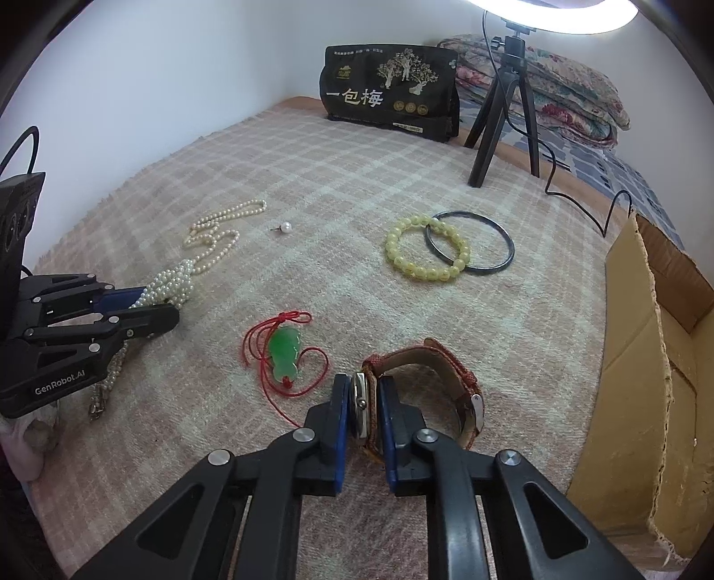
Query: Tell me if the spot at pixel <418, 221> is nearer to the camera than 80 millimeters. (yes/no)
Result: no
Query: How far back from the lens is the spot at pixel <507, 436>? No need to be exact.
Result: 108 millimeters
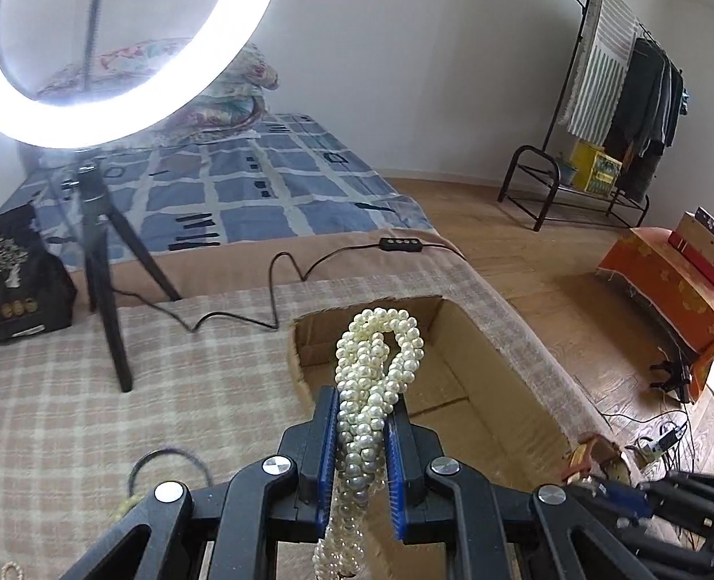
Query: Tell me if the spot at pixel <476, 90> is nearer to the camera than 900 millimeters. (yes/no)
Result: no
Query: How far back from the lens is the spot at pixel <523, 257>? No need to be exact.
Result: 1378 millimeters
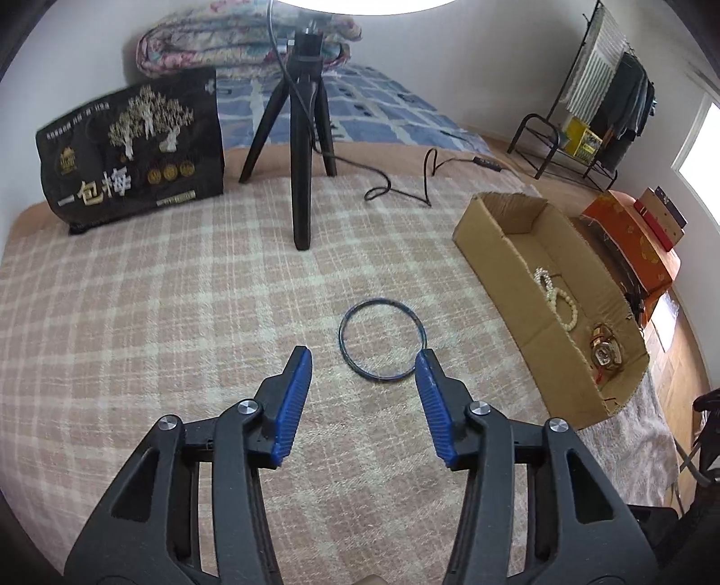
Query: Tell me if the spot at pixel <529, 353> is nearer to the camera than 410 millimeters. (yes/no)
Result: yes
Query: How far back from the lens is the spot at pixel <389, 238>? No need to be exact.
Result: 287 millimeters
